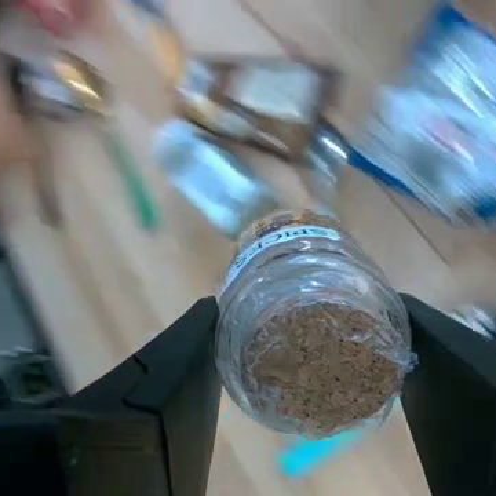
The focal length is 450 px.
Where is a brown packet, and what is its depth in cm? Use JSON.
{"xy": [256, 98], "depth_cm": 35.7}
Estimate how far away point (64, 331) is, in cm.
46.7
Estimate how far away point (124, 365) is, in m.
0.071
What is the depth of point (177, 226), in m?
0.405
